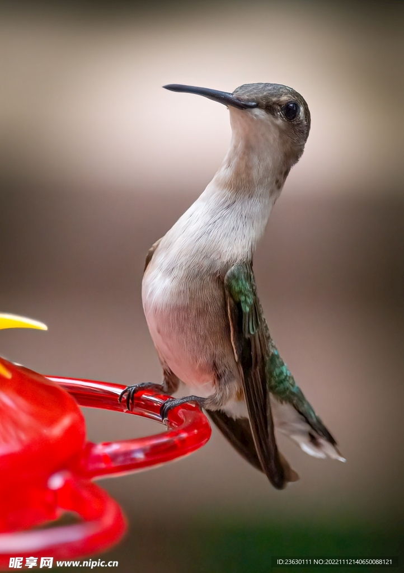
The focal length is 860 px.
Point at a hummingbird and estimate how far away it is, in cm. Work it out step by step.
Location: (226, 289)
Endpoints: (234, 447), (240, 86)
Apparent span = sqrt((240 - 234)^2 + (447 - 86)^2) = 361 px
Actual span ≈ 6.7 cm
Distance = focal length * actual span / apparent span = 860 * 6.7 / 361 = 16.0 cm
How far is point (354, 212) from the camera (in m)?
0.204
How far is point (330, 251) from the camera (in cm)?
20.6
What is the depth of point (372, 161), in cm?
20.2
